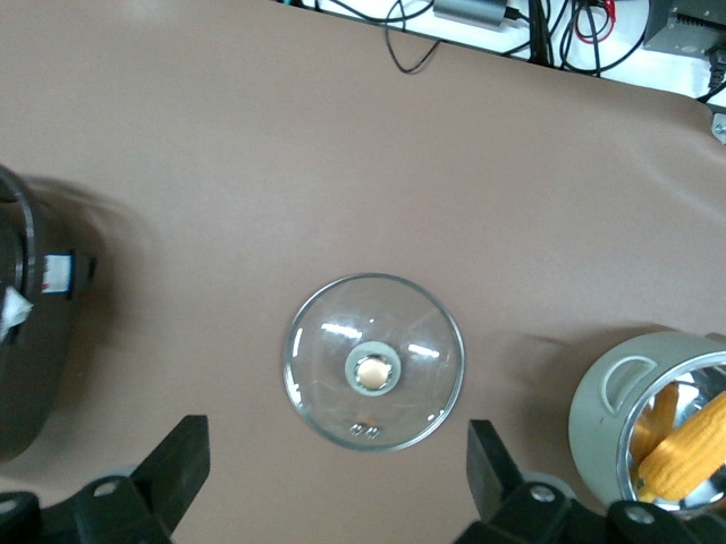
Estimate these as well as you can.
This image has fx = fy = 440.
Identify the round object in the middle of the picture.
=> It is a clear glass lid with a knob at its centre.
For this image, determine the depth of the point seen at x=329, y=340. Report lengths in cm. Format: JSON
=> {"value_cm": 59.3}
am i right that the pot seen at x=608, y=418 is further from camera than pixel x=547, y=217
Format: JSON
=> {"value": false}
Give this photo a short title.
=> Tabletop with cookware and robot gripper
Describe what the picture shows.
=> A black gripper reaches over a beige surface holding a clear glass lid, a pale green pot with yellow corn in it, and a dark container, with cables along the top edge.
